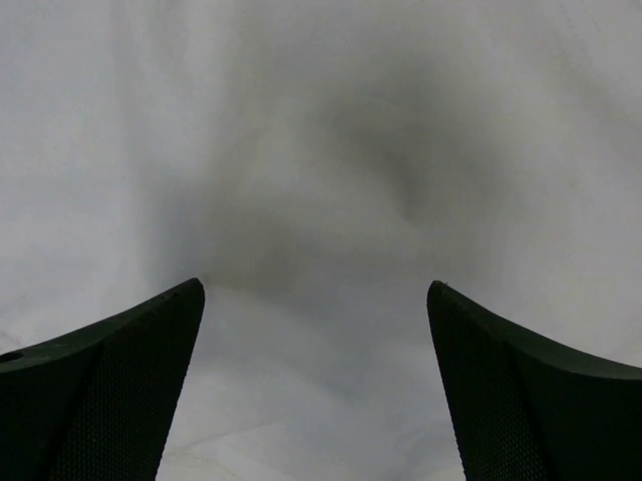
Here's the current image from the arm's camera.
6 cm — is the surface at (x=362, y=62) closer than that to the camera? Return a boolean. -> False
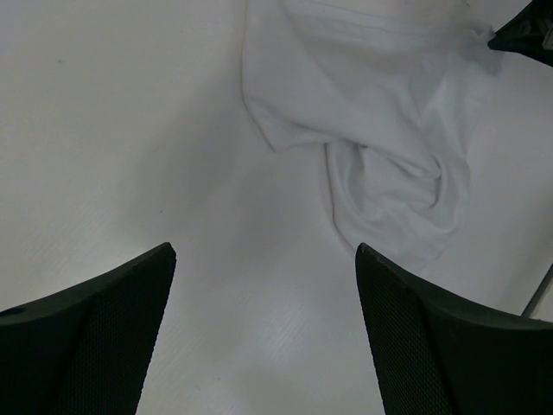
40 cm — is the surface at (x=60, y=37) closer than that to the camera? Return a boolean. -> True
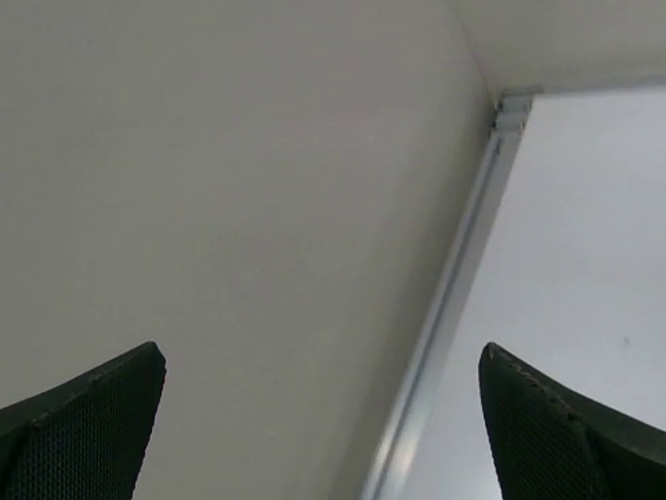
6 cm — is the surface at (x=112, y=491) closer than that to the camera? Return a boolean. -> False
